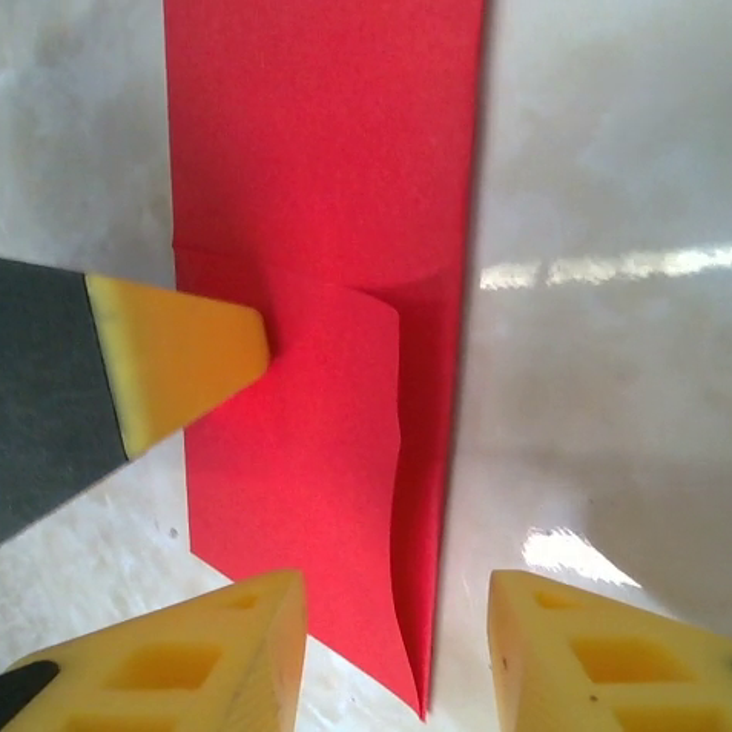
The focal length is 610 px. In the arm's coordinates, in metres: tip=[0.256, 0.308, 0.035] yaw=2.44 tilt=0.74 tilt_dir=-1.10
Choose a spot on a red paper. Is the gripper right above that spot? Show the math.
Red paper: pixel (324, 111)
Where the gripper would land: (486, 539)
Error right in the picture: about -0.037 m
Error up in the picture: about 0.080 m
Picture right, in the arm's axes = (cos(yaw), sin(yaw)) = (cos(2.44), sin(2.44)) = (-0.764, 0.645)
Picture up, in the arm's axes = (-sin(yaw), cos(yaw)) = (-0.645, -0.764)
Move = error right * picture right + error up * picture up = -0.037 * (-0.764, 0.645) + 0.080 * (-0.645, -0.764) = (-0.023, -0.085) m
Target = tip + move = (0.256, 0.308) + (-0.023, -0.085) = (0.233, 0.223) m
Distance to move = sqrt((-0.023)^2 + (-0.085)^2) = 0.088 m
Lined up (within 0.02 m)? 0.088 >= 0.02, so no
